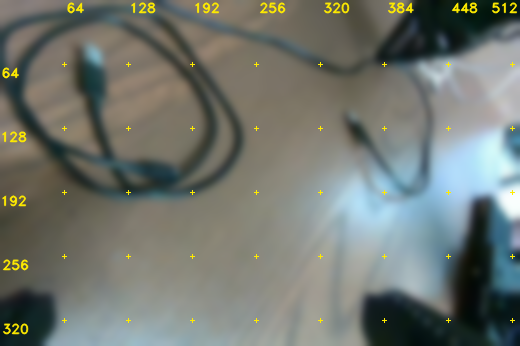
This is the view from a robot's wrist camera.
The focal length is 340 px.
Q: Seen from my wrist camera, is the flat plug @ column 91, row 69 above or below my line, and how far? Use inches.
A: up 2
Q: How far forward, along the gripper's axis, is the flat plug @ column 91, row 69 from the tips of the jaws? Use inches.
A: 6
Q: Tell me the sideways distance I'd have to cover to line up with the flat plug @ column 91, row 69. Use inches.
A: left 3
